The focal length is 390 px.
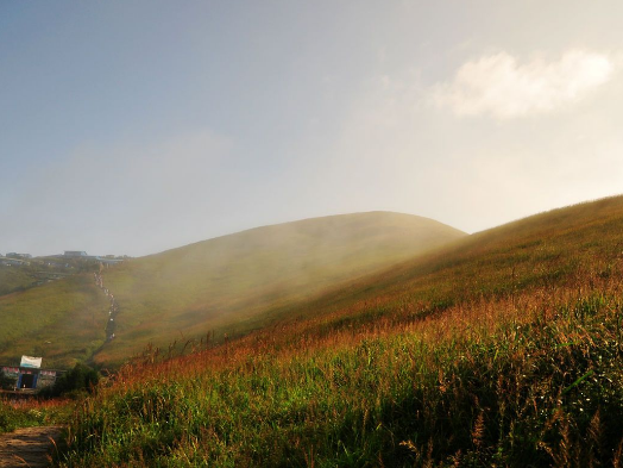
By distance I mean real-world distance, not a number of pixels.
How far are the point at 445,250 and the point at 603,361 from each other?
148ft

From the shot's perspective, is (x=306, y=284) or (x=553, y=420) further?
(x=306, y=284)

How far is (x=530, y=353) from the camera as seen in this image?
4621 mm

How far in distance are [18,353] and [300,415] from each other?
76.1 m

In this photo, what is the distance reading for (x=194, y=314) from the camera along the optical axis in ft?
234

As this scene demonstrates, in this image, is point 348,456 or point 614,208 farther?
point 614,208

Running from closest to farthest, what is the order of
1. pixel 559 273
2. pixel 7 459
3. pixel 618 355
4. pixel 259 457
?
pixel 618 355 → pixel 259 457 → pixel 7 459 → pixel 559 273

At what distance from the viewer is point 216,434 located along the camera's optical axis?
236 inches

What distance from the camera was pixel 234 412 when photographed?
20.9ft

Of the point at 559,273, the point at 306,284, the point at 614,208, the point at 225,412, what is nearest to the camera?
the point at 225,412

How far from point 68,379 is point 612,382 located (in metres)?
36.1

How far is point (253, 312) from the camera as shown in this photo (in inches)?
2130

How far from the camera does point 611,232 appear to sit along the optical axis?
2144 cm

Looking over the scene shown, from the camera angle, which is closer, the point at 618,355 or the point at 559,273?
the point at 618,355

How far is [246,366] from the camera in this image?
9.04 metres

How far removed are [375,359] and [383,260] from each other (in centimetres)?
6642

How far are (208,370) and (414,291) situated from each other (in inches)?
680

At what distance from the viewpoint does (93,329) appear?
239ft

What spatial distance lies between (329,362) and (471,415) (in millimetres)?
3652

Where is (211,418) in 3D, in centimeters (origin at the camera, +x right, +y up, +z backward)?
(-161, -297, -634)

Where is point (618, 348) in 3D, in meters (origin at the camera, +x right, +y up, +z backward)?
(3.40, -1.27, -4.24)

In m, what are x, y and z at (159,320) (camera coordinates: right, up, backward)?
(-27.97, -16.13, -73.15)

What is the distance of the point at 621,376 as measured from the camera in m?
3.69
